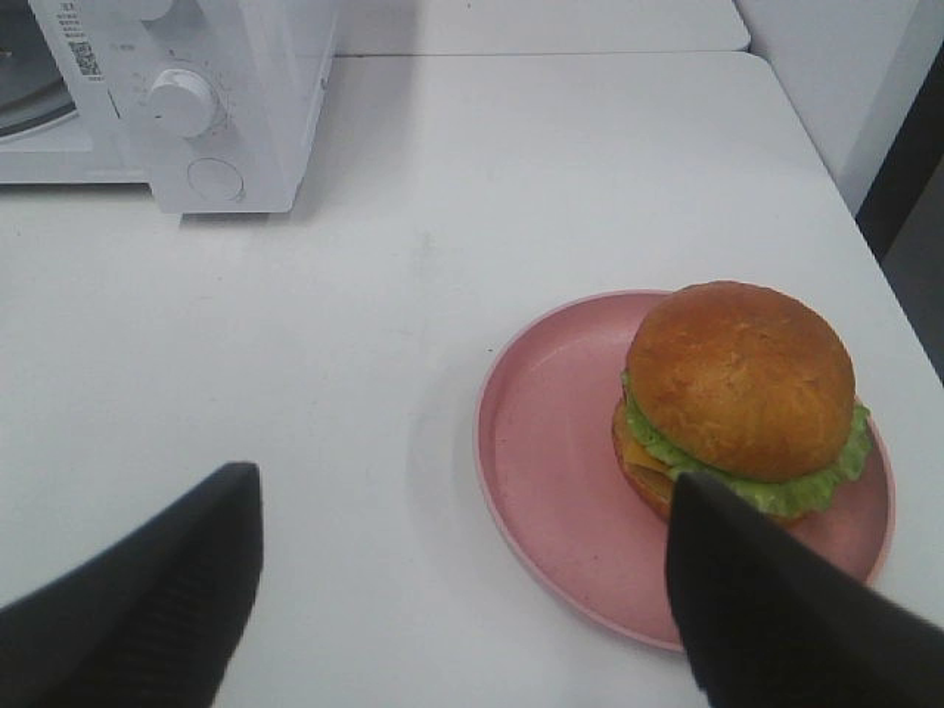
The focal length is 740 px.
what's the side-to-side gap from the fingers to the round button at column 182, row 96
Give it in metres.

0.161 m left or so.

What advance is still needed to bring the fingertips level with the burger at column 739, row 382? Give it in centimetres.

About 18.7 cm along the axis.

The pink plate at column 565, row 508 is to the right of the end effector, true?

Yes

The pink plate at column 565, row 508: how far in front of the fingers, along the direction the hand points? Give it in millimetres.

Still 216 mm.

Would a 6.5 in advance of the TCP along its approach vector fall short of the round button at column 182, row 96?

Yes

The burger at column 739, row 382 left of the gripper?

No

